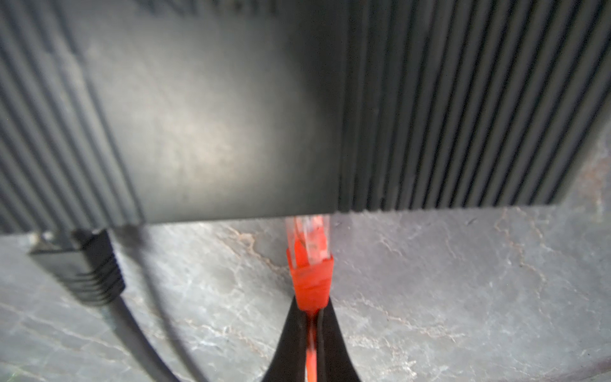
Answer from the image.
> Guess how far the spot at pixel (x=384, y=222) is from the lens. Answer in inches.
3.2 inches
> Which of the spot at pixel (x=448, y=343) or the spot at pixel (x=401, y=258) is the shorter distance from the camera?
the spot at pixel (x=401, y=258)
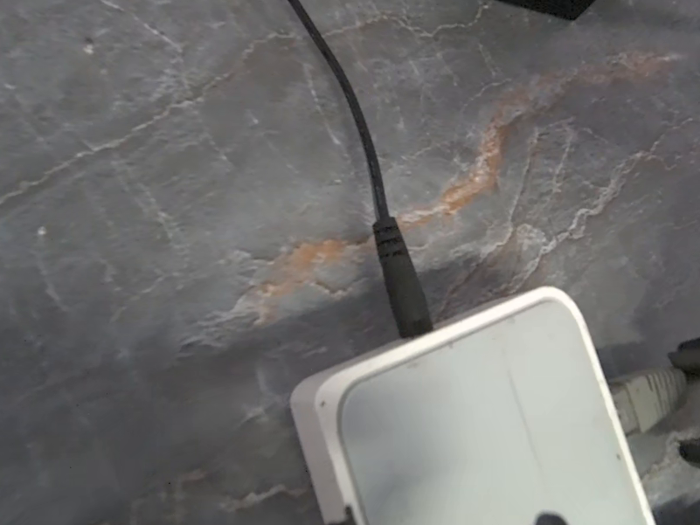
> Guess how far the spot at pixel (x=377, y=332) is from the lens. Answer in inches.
5.8 inches
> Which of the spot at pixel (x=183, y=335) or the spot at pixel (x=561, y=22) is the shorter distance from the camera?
the spot at pixel (x=183, y=335)
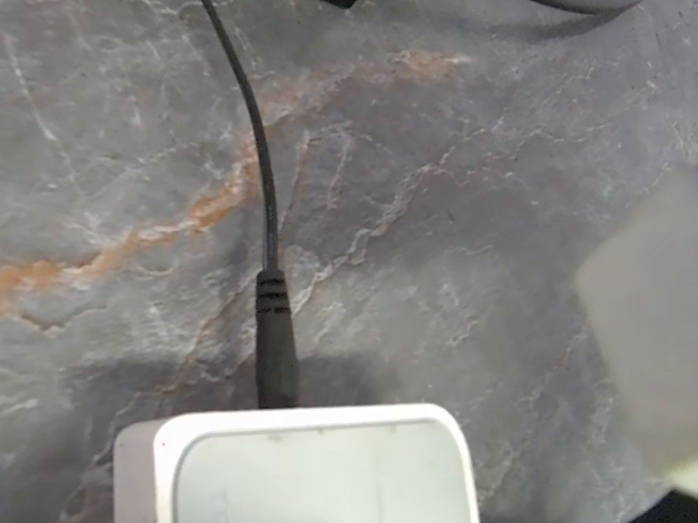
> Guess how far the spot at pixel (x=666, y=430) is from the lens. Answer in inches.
2.7 inches
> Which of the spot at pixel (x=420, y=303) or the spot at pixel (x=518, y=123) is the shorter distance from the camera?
the spot at pixel (x=420, y=303)
